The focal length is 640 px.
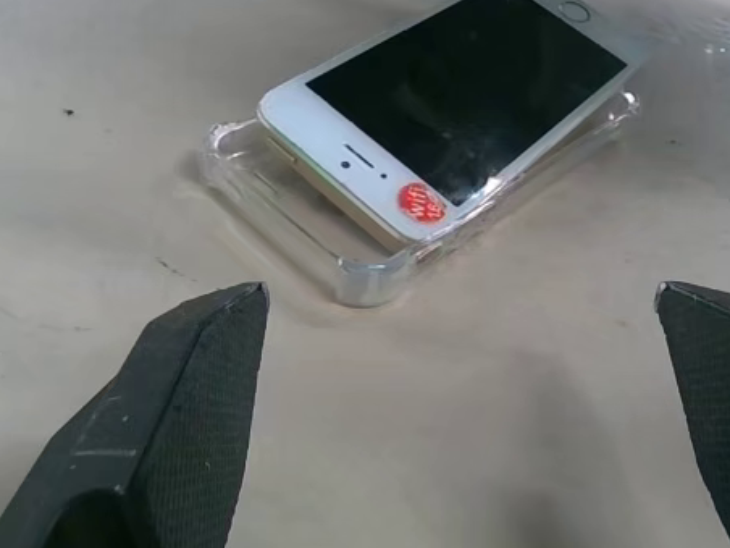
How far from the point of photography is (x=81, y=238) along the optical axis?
13.2 cm

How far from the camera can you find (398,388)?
117mm

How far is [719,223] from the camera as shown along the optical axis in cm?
16.5

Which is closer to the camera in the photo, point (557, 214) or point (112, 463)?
point (112, 463)

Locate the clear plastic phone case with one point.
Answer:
(312,227)

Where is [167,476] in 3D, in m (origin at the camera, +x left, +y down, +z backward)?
(0.019, 0.020, -0.064)

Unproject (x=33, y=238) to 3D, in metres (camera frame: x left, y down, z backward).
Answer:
(0.066, -0.007, -0.130)

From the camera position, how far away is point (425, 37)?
17.1cm

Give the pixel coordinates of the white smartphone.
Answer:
[457, 86]

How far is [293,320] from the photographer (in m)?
0.13

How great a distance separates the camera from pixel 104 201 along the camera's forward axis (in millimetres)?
140

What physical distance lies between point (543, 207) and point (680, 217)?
39 millimetres

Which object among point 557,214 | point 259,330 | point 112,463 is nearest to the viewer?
point 112,463

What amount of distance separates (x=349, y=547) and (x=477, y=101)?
0.370 ft

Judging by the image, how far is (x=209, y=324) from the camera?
0.262 ft

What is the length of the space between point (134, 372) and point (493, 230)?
0.336ft

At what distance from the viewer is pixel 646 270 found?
0.15 m

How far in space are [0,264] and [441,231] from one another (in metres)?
0.09

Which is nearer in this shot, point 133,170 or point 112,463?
point 112,463
